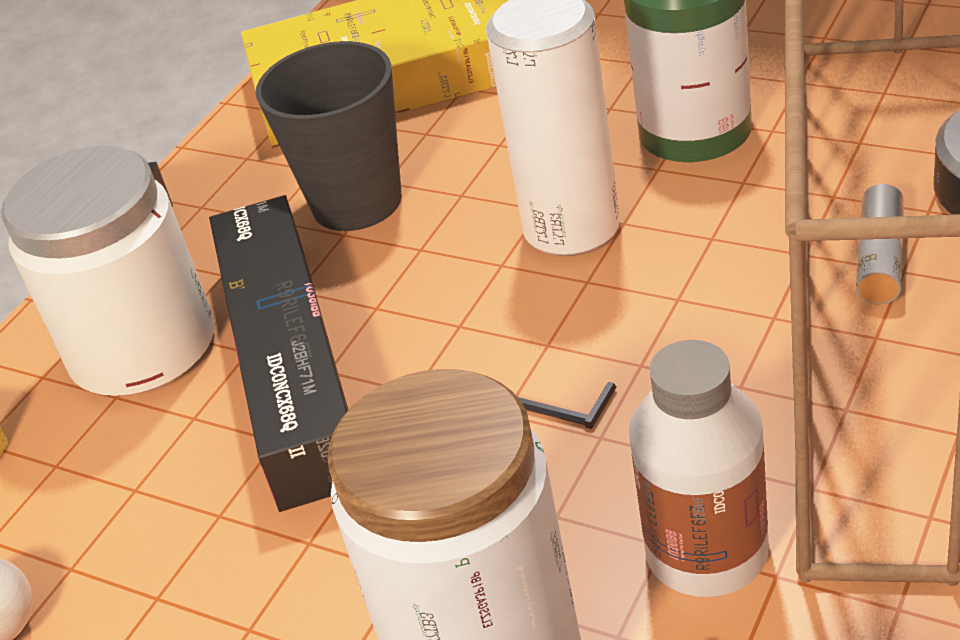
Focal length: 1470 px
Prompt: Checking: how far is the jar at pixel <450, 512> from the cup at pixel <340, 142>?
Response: 357 mm

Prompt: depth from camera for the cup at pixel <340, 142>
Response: 781 mm

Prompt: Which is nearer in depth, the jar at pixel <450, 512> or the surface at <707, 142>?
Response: the jar at pixel <450, 512>

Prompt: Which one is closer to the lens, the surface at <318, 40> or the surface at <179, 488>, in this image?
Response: the surface at <179, 488>

